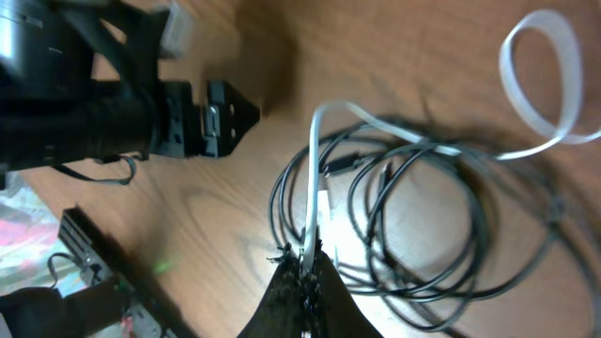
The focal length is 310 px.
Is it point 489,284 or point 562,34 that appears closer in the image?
point 562,34

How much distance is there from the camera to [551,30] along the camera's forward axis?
216 mm

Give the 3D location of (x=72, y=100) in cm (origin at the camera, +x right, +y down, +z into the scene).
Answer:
(-14.0, -4.1, 18.8)

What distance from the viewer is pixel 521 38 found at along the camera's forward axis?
0.735 ft

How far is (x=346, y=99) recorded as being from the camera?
0.956 feet

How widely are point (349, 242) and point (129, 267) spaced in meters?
0.37

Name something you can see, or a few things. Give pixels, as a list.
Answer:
- white cable (312,189)

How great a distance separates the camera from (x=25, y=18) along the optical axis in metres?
0.15

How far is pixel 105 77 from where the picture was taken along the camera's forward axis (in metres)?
0.47

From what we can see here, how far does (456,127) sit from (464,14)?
0.09 meters

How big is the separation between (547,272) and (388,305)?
0.13 metres

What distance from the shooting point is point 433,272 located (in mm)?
263

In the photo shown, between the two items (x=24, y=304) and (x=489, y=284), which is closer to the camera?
(x=489, y=284)

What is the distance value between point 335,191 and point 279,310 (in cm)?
24.4

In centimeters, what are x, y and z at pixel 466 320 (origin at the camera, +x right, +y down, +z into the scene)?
(14.1, 12.8, 25.2)

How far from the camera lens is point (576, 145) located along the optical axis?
0.21 metres

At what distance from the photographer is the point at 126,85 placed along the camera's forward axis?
23.4cm

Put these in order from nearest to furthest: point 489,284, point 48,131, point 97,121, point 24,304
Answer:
point 48,131, point 97,121, point 489,284, point 24,304
